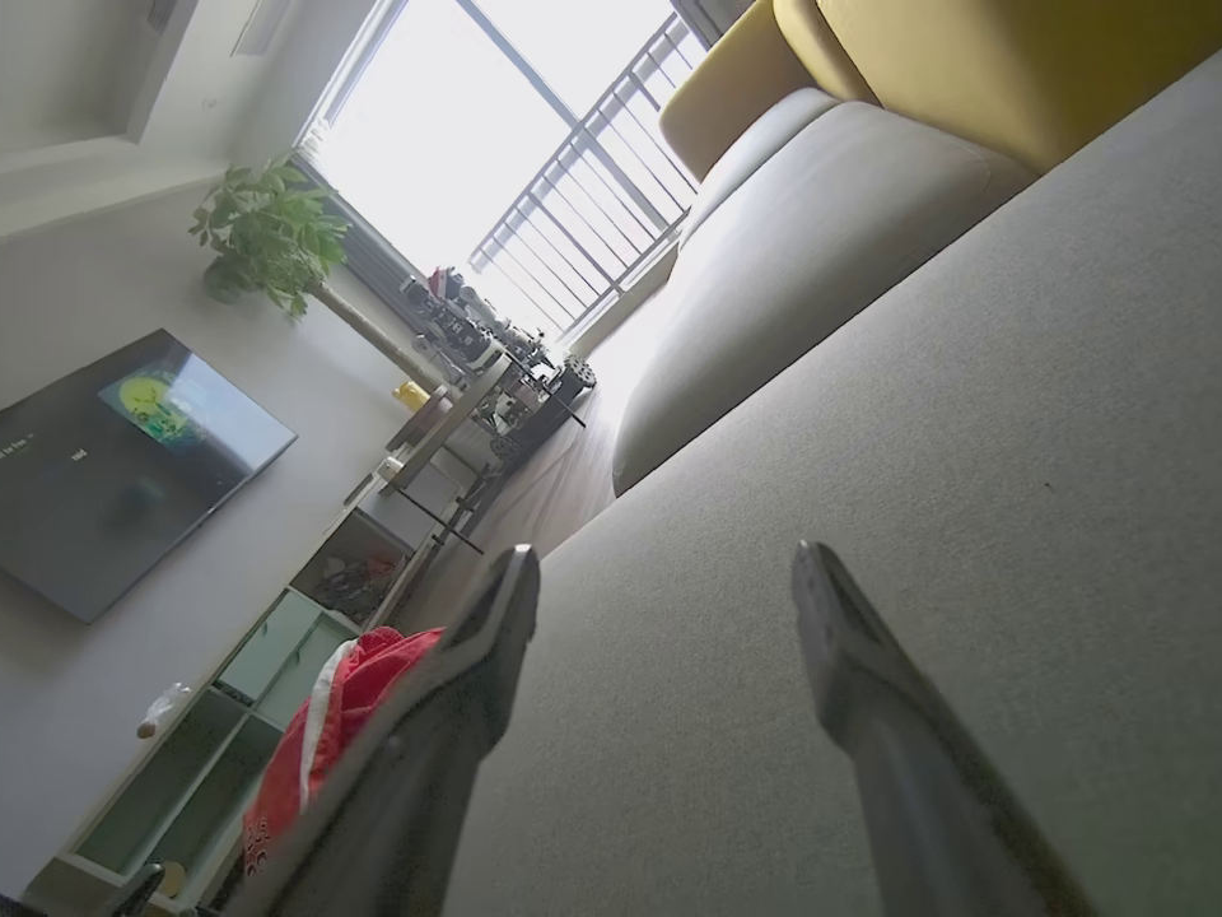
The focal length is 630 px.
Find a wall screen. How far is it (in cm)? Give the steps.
Pixel: (83, 464)
Edge pixels: (29, 396), (168, 554)
Size in pixels = sqrt((168 - 29)**2 + (554 - 396)**2) = 210 px
Physical size ~ 77.9 cm
Distance = focal length * physical size / size in pixels = 630 * 77.9 / 210 = 233.7 cm
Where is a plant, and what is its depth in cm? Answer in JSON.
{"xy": [267, 236], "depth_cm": 316.4}
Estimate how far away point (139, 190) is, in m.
3.029
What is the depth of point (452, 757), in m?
0.073
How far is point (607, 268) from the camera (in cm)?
412.3
